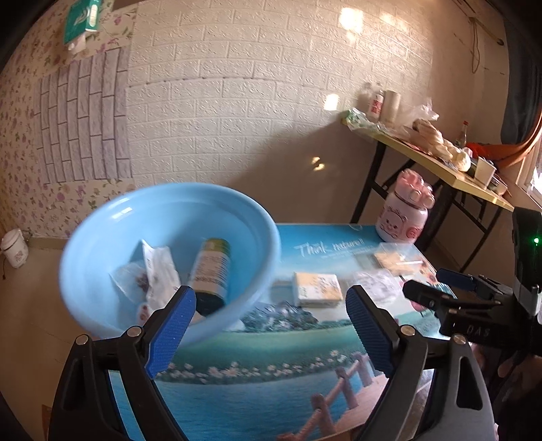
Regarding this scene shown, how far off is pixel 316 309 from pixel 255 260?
10.9cm

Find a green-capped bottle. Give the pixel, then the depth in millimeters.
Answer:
[210, 268], 232 millimeters

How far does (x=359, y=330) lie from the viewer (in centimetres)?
8.8

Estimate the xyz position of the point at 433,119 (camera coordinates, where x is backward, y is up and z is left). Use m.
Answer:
(-0.561, 0.449, -0.661)

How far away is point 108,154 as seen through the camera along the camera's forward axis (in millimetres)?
656

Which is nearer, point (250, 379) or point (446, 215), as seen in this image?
point (250, 379)

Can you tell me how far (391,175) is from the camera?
2.597ft

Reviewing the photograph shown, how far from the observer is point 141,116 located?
609 mm

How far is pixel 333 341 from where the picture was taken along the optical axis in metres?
0.22

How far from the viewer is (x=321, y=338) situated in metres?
0.22

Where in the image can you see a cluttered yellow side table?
[440, 159]

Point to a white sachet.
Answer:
[159, 268]

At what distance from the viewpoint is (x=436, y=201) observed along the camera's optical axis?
497 mm

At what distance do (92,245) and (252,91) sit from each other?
28.41 inches

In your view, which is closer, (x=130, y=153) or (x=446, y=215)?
(x=130, y=153)

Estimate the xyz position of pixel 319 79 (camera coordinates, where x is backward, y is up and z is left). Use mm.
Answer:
(-645, 591, -192)

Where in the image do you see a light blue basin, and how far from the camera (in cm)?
(102, 237), 21.1 cm

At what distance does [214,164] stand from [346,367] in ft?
2.66

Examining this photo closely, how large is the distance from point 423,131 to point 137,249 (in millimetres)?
821

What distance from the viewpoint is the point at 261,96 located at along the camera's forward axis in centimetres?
66.5
